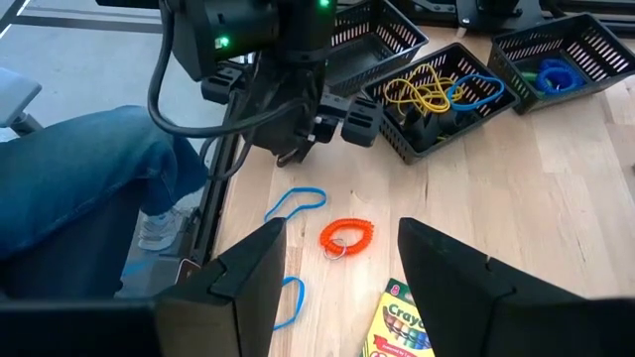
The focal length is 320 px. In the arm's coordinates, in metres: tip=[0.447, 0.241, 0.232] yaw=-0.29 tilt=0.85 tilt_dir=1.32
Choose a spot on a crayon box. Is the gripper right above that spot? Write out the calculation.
Crayon box: pixel (398, 336)
Where the gripper would land: (335, 308)
Offset right in the image ≈ 0.059 m
Offset up in the image ≈ -0.026 m
Image right, in the arm's axes = (cos(yaw), sin(yaw)) = (cos(-0.29), sin(-0.29)) = (0.958, -0.286)
Image up, in the arm's axes = (-sin(yaw), cos(yaw)) = (0.286, 0.958)
Move = offset right × image right + offset up × image up = 0.059 × (0.958, -0.286) + (-0.026) × (0.286, 0.958) = (0.049, -0.042) m
New position = tip + move = (0.447, 0.241) + (0.049, -0.042) = (0.496, 0.199) m
Length of the move = √(0.049² + (-0.042)²) = 0.065 m
Lined up (within 0.02 m)? 0.065 ≥ 0.02, so no
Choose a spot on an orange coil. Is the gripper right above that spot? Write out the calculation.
Orange coil: pixel (349, 223)
Where the gripper would land: (335, 308)
Offset right in the image ≈ 0.018 m
Offset up in the image ≈ 0.088 m
Image right, in the arm's axes = (cos(yaw), sin(yaw)) = (cos(-0.29), sin(-0.29)) = (0.958, -0.286)
Image up, in the arm's axes = (-sin(yaw), cos(yaw)) = (0.286, 0.958)
Move = offset right × image right + offset up × image up = 0.018 × (0.958, -0.286) + 0.088 × (0.286, 0.958) = (0.042, 0.079) m
New position = tip + move = (0.447, 0.241) + (0.042, 0.079) = (0.489, 0.320) m
Length of the move = √(0.042² + 0.079²) = 0.089 m
Lined up (within 0.02 m)? 0.089 ≥ 0.02, so no
